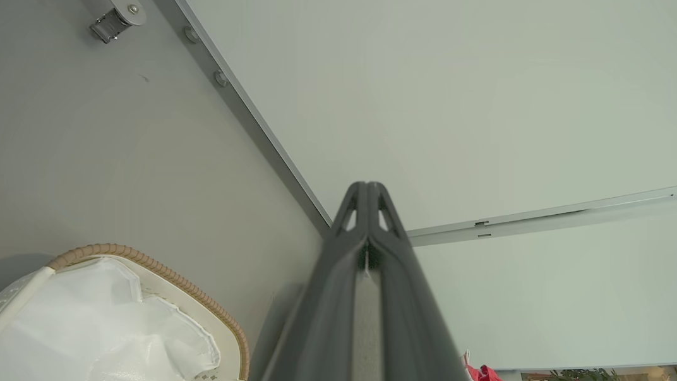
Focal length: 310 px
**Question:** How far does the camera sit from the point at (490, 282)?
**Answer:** 98.9 cm

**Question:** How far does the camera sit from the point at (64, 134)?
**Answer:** 46.5 cm

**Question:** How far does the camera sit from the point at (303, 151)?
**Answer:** 80.4 cm

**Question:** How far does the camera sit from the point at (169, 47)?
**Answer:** 68.1 cm

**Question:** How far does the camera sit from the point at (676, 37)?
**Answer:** 47.3 cm

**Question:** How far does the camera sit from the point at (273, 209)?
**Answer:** 87.0 cm

